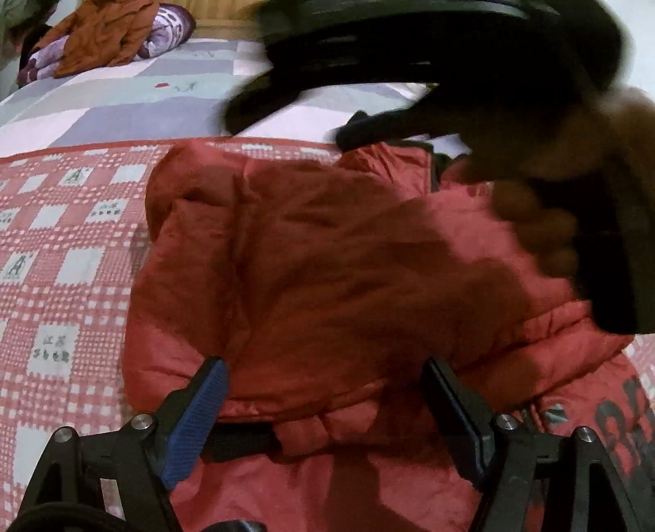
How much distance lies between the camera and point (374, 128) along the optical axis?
0.439 ft

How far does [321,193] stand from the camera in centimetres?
15.3

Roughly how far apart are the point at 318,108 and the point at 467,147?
0.379 m

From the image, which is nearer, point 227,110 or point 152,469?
point 152,469

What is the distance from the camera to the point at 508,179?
75 millimetres

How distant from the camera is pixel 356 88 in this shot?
0.497m

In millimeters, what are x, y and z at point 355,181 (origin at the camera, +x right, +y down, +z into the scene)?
(22, -58, 158)

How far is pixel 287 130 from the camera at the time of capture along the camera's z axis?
31.4cm

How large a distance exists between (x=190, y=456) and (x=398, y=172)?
0.829ft

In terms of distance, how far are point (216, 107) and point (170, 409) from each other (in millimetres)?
420

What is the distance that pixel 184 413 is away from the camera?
0.067 meters

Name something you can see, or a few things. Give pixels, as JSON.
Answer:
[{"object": "red-and-white checked blanket", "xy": [61, 253]}, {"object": "big puffy red jacket", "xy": [328, 266]}]

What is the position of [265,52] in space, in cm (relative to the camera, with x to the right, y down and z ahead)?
(-1.9, -7.6, 6.6)

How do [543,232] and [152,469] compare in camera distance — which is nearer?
[152,469]

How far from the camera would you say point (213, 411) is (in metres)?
0.087

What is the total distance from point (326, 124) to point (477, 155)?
12.81 inches

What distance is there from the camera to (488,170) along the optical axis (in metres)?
0.079
